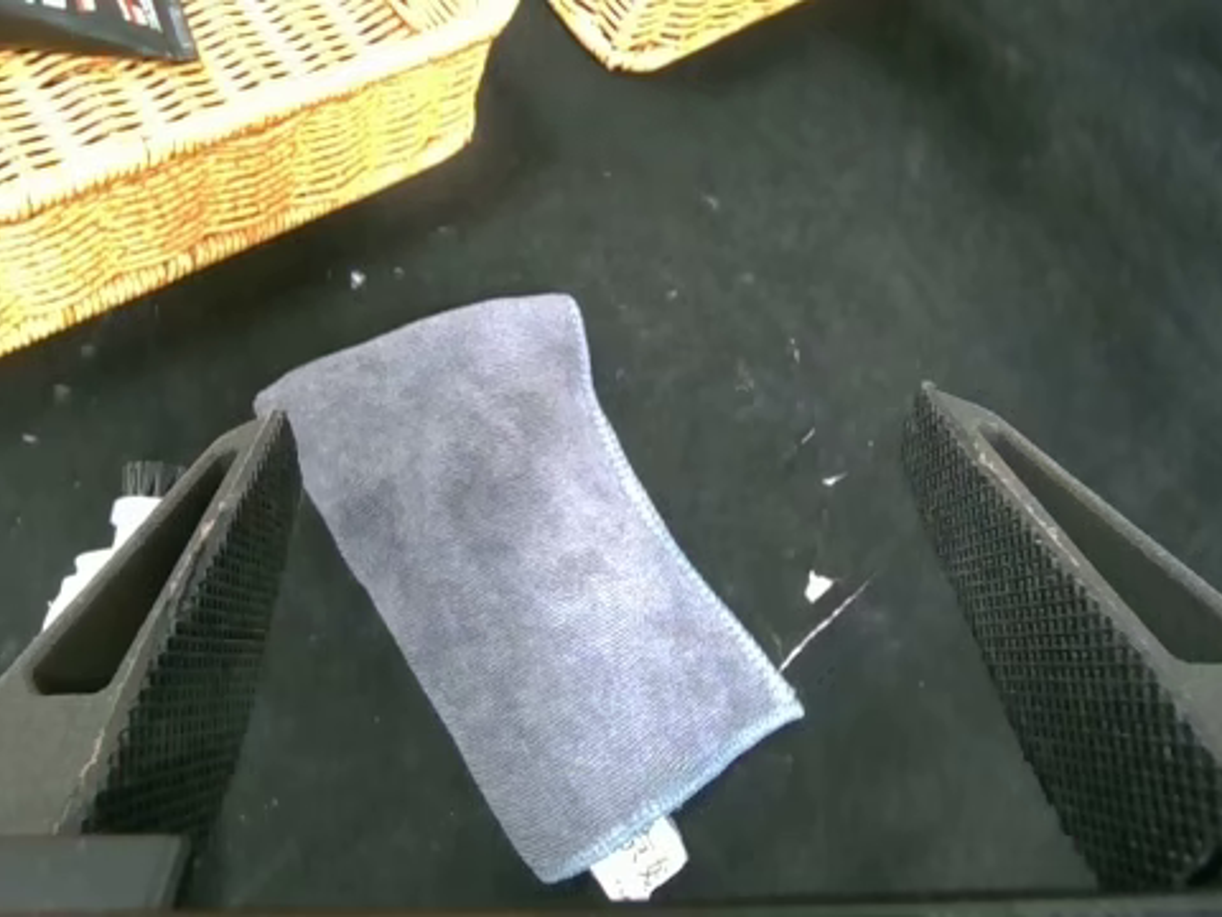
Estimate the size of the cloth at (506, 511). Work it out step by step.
Physical size: about 16.7 cm
Edge pixels: (400, 329), (679, 806)
Size in pixels = sqrt((679 - 400)^2 + (806 - 329)^2) = 553 px
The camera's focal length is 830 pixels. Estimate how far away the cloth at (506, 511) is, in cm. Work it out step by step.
Depth = focal length * physical size / size in pixels = 830 * 16.7 / 553 = 25.1 cm
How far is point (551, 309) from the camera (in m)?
0.293
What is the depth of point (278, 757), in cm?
23.7
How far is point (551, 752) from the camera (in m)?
0.234
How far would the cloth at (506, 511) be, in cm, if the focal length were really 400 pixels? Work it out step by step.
Depth = focal length * physical size / size in pixels = 400 * 16.7 / 553 = 12.1 cm
